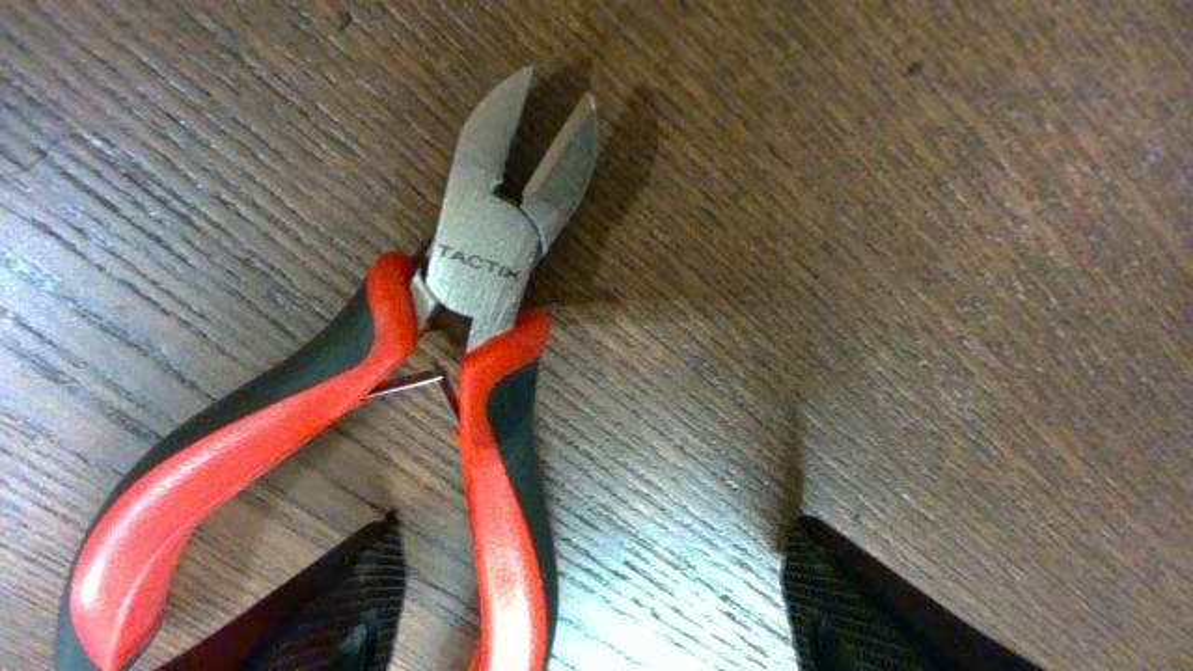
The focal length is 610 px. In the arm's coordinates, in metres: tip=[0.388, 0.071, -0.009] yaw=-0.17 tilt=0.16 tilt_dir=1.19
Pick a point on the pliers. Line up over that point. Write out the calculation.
Pliers: pixel (457, 286)
Going straight down, the gripper lands at: (591, 531)
Error right in the image ~ -0.018 m
Error up in the image ~ 0.044 m
Image right, in the arm's axes = (cos(yaw), sin(yaw)) = (cos(-0.17), sin(-0.17)) = (0.986, -0.169)
Image up, in the arm's axes = (-sin(yaw), cos(yaw)) = (0.169, 0.986)
Move = error right * image right + error up * image up = -0.018 * (0.986, -0.169) + 0.044 * (0.169, 0.986) = (-0.010, 0.046) m
New position = tip + move = (0.388, 0.071) + (-0.010, 0.046) = (0.378, 0.117) m
Length of the move = sqrt((-0.010)**2 + 0.046**2) = 0.047 m
Lined up before moving (within 0.02 m)? 0.047 >= 0.02, so no
